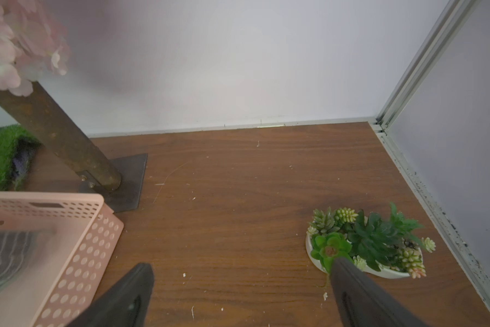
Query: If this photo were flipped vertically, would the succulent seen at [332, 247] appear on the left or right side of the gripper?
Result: Right.
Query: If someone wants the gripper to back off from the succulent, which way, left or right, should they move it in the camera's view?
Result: Left.
